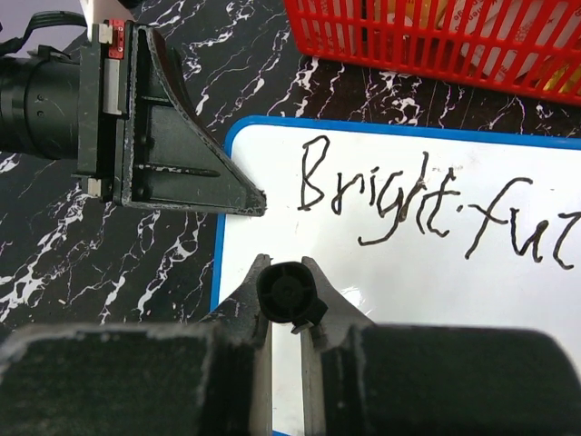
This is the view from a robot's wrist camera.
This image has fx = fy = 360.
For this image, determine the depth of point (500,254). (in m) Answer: 0.191
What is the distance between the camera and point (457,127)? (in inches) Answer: 14.7
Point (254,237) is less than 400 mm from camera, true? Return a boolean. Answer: True
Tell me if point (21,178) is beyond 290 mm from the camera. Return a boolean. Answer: True
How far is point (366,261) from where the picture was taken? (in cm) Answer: 21.0
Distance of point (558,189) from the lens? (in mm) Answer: 182
